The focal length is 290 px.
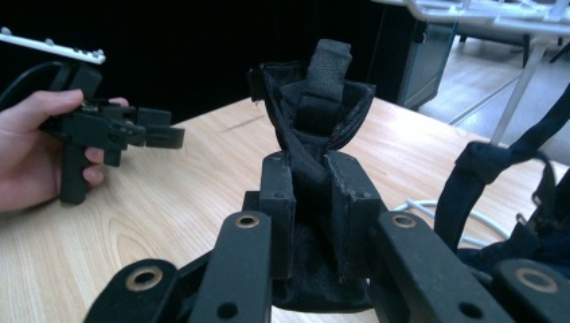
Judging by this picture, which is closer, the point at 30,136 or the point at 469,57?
the point at 30,136

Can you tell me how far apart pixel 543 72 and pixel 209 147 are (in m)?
3.044

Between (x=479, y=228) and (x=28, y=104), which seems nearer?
(x=28, y=104)

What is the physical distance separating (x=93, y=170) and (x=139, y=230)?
0.090 m

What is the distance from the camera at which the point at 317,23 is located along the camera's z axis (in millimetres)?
1317

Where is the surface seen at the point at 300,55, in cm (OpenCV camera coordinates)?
(8.5, -53.0, 145.5)

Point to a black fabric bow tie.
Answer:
(309, 127)

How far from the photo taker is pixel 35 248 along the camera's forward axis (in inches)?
11.13

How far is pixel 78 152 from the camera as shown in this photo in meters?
0.303

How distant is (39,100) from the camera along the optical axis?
257mm

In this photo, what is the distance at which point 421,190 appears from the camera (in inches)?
13.39

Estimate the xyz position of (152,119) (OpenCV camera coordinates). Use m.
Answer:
(-0.167, -0.055, 0.372)

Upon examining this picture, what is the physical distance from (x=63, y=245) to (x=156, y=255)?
3.82 inches

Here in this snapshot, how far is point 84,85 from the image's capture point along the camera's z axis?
0.282 meters

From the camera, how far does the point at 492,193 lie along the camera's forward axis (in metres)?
0.334

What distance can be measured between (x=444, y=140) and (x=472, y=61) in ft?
9.073

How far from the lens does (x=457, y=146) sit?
41.1 cm
